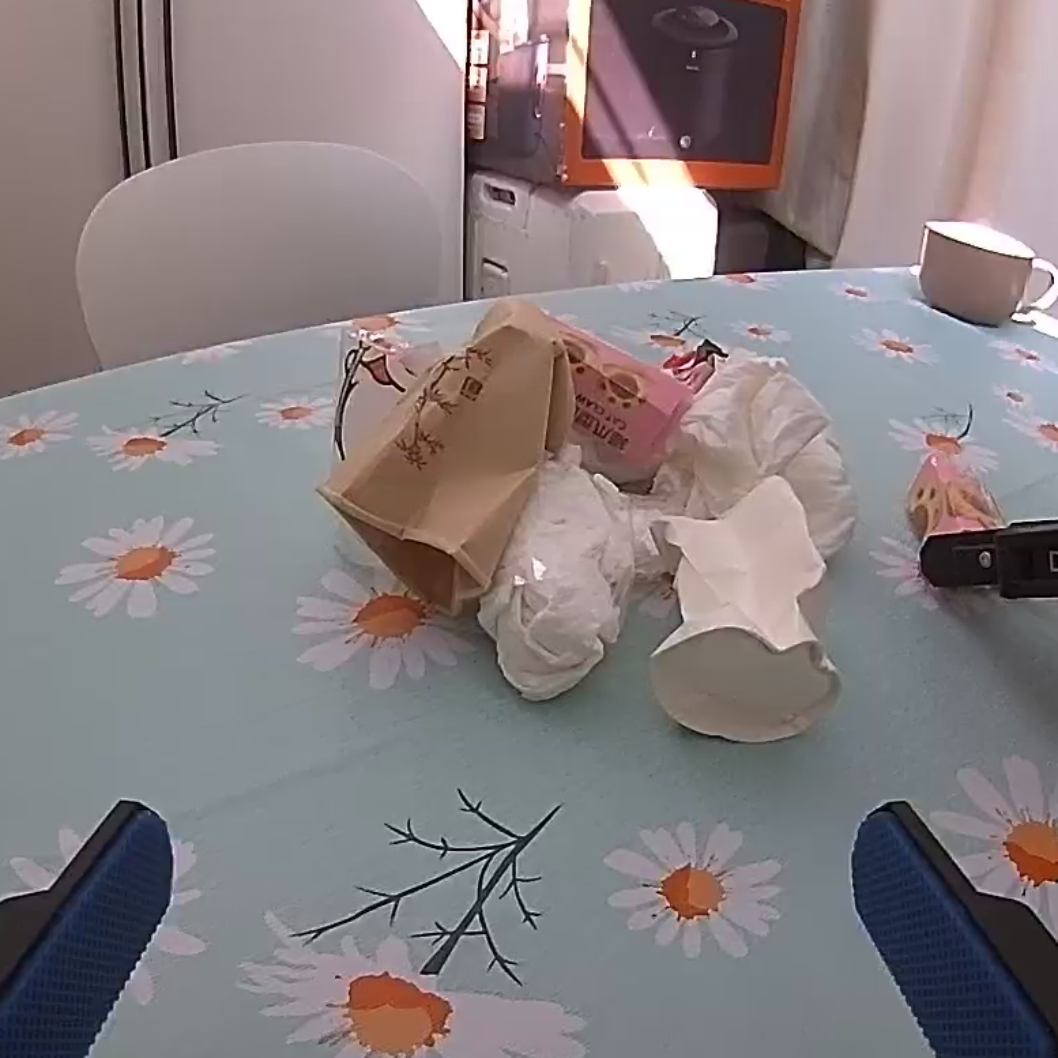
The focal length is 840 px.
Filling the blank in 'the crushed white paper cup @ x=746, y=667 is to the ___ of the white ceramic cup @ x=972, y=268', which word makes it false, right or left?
Right.
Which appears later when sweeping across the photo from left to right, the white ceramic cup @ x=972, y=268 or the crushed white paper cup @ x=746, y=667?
The white ceramic cup.
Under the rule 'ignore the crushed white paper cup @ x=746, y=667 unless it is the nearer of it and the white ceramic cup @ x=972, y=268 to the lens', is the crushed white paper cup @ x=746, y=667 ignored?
No.
